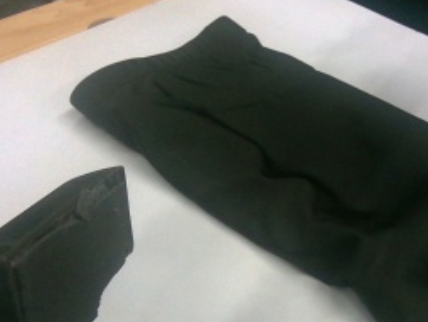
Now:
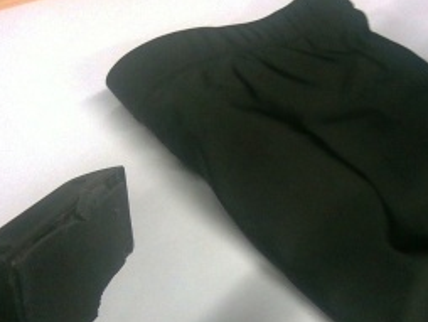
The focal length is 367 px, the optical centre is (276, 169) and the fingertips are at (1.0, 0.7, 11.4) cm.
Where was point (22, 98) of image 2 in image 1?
[14, 120]
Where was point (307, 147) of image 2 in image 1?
[208, 125]
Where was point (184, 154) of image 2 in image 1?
[126, 140]
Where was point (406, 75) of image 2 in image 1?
[289, 73]
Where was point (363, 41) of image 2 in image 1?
[255, 54]
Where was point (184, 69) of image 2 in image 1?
[121, 86]
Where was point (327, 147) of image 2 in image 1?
[225, 125]
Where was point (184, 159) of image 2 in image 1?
[127, 143]
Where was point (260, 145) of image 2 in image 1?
[175, 127]
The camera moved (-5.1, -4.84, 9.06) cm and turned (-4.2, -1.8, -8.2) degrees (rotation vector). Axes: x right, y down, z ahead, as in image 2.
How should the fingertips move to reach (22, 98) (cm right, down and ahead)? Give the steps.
Match in image 1: (14, 120)
Lens distortion: small
Corrected for the turn = (14, 120) rotated by (4.2, 1.8, 8.2) degrees = (38, 58)
Disparity in y = 58 - 98 = -40 px
Pixels from centre = 58 - 169 = -111 px
Depth = (focal length * move down - pixels from centre * move ahead) / disparity = (367 * (-4.84) - (-111) * 9.06) / (-40) = (-1776.28 - (-1005.66)) / (-40) = -770.62 / (-40) = 19.3 cm
Right of the camera = (x - centre x) * depth / focal length = (22 - 276) * 19.3 / 367 = -13.4 cm
Down from the camera = (y - centre y) * depth / focal length = (98 - 169) * 19.3 / 367 = -3.7 cm
From the fingertips = (right, down, depth) - fingertips = (-13.4, -3.7, 19.3) - (1.0, 0.7, 11.4) = (-14.4, -4.4, 7.9) cm
Would closing now pinch that exact spot? no
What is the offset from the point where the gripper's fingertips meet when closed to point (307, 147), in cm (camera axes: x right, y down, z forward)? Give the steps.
Match in image 1: (208, 125)
Lens distortion: small
Corrected for the turn = (208, 125) rotated by (4.2, 1.8, 8.2) degrees = (228, 89)
Disparity in x = 228 - 307 = -79 px
Pixels from centre = 228 - 276 = -48 px
Depth = (focal length * move right - pixels from centre * move ahead) / disparity = (367 * (-5.1) - (-48) * 9.06) / (-79) = (-1871.7 - (-434.88)) / (-79) = -1436.82 / (-79) = 18.2 cm
Right of the camera = (x - centre x) * depth / focal length = (307 - 276) * 18.2 / 367 = 1.5 cm
Down from the camera = (y - centre y) * depth / focal length = (147 - 169) * 18.2 / 367 = -1.1 cm
From the fingertips = (right, down, depth) - fingertips = (1.5, -1.1, 18.2) - (1.0, 0.7, 11.4) = (0.5, -1.8, 6.8) cm
Would closing now pinch that exact spot? no
